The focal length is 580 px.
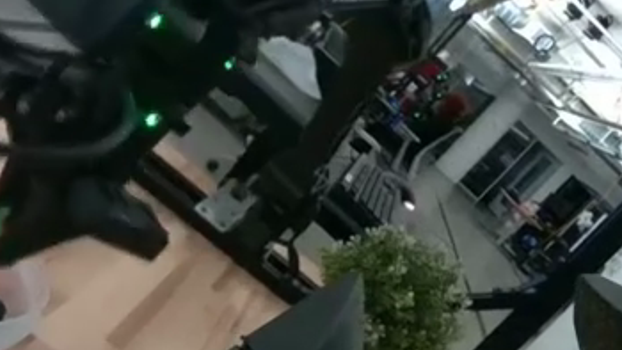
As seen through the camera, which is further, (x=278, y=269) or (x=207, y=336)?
(x=278, y=269)

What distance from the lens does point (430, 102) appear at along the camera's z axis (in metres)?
5.119

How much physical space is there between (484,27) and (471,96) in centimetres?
66.0

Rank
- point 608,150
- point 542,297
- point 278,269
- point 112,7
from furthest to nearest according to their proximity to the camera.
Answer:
point 608,150 → point 278,269 → point 542,297 → point 112,7

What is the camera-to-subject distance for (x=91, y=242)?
2.055 feet

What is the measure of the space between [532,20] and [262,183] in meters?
4.912

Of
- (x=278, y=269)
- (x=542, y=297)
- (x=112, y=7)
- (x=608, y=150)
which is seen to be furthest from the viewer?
(x=608, y=150)

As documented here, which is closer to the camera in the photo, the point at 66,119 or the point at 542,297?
the point at 66,119

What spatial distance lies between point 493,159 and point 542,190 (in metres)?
0.545

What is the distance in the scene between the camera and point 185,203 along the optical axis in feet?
2.608

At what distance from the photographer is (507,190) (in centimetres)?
511.3

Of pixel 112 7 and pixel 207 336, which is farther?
pixel 207 336

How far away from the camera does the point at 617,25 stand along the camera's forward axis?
469.8 centimetres

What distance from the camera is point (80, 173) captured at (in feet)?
1.113

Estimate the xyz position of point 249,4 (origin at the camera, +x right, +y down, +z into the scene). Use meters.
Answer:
(-0.033, -0.096, 0.342)

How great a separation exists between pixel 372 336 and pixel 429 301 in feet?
0.231

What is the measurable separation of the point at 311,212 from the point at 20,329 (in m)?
0.412

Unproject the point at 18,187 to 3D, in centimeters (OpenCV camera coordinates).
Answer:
(-15.8, 0.8, 35.2)

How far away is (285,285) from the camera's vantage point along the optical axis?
2.614 ft

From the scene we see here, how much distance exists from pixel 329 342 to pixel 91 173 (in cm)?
29.0

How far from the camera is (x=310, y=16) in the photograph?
1.210ft

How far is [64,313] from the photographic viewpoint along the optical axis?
52.1 cm

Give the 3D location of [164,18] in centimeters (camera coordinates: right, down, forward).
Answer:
(-7.2, -7.9, 31.2)
